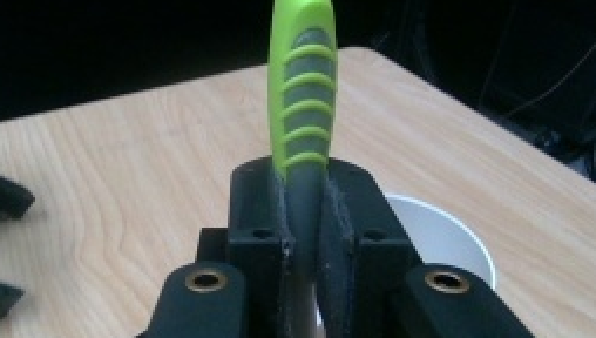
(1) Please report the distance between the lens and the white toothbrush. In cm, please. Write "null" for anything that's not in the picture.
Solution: null
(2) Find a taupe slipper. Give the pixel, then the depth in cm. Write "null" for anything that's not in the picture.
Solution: null
(3) Report the depth value at pixel 529,224. In cm, please.
Solution: 38.1
(4) Where along the depth axis is pixel 486,3, counting from the camera? In cm, please.
Solution: 139.0
